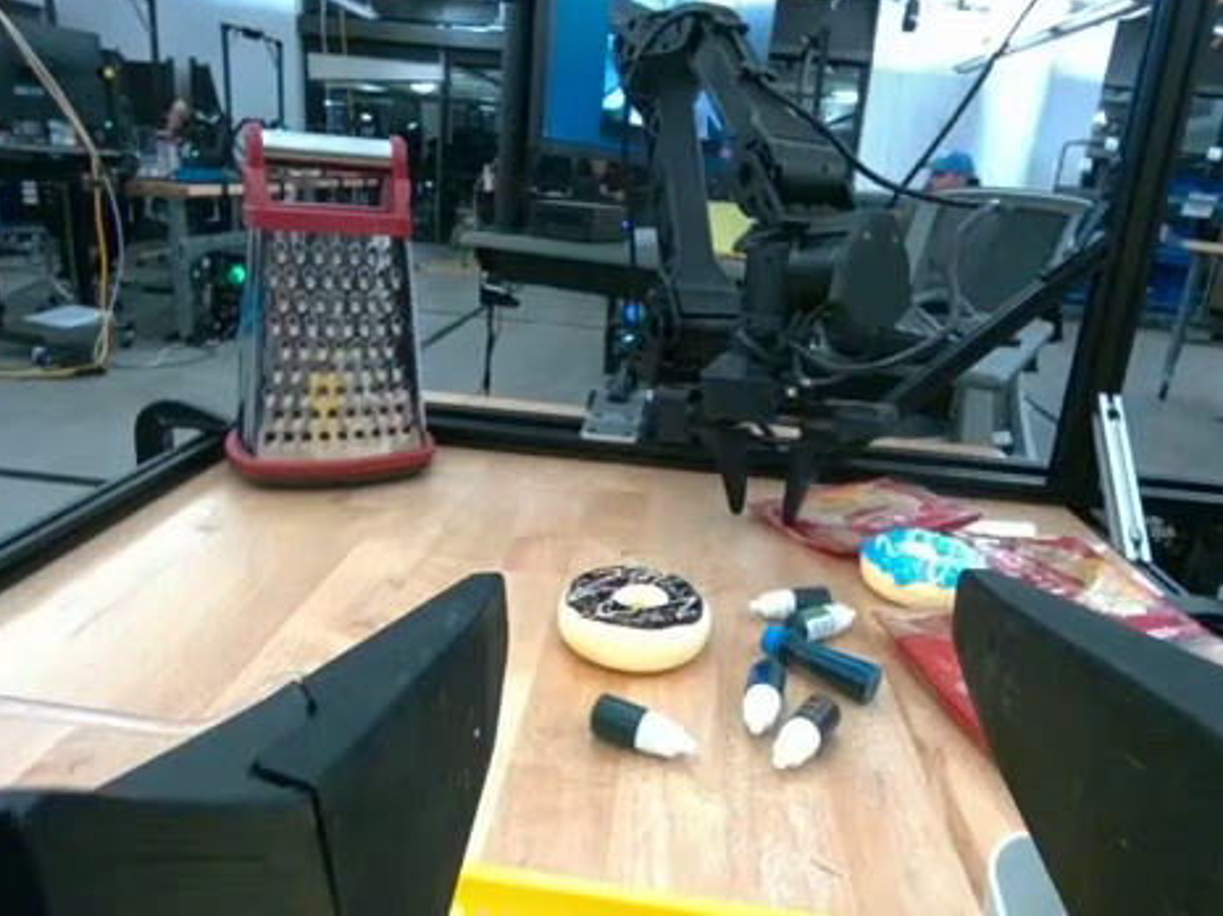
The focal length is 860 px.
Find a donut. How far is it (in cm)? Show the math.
Pixel: (632, 611)
Edge pixels: (558, 619), (708, 619)
Apparent size = 708 - 558 = 150 px
Actual size ~ 7.9 cm
Distance = focal length * actual size / apparent size = 860 * 7.9 / 150 = 45.3 cm
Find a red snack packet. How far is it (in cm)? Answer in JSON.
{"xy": [861, 509], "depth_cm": 68.1}
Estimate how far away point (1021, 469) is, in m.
0.794
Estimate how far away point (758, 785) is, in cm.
37.0
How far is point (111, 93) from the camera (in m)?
4.059
